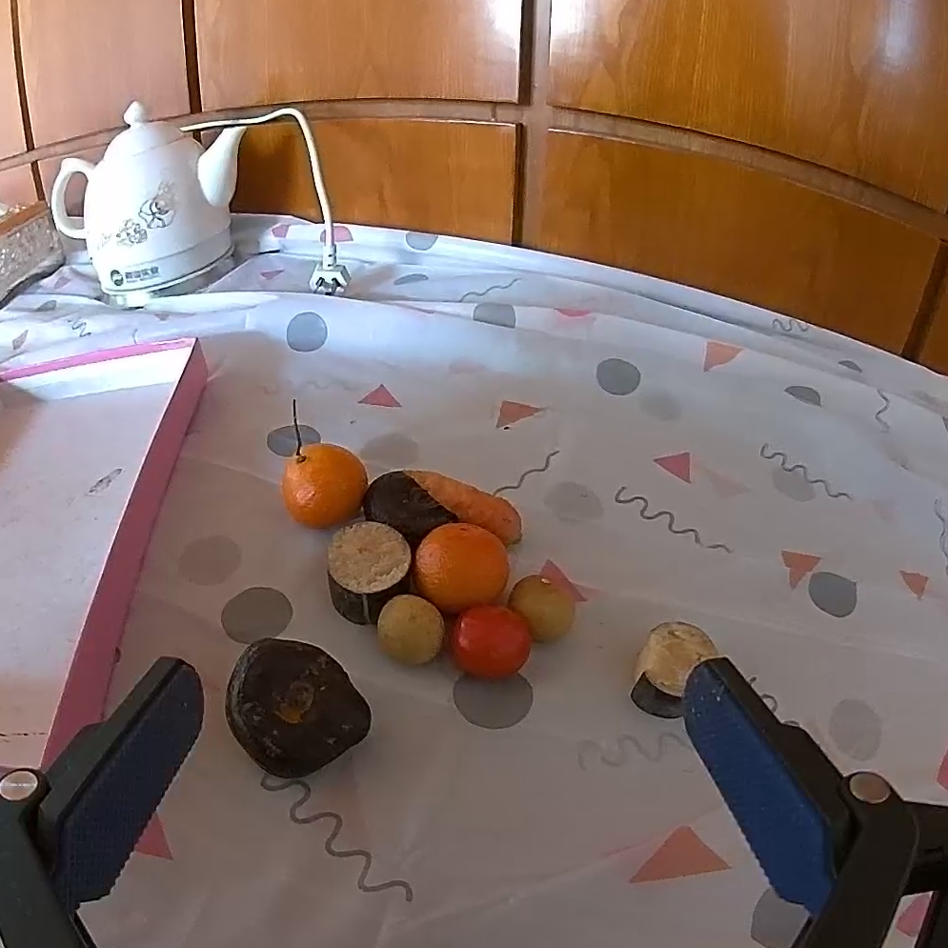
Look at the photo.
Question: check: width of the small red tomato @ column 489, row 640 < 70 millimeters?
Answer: yes

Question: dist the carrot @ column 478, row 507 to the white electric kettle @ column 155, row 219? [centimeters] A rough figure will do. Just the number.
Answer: 42

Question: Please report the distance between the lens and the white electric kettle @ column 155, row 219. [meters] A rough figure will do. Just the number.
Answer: 0.45

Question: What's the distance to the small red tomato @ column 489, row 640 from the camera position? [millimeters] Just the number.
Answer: 212

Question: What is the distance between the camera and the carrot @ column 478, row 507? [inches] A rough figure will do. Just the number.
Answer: 10

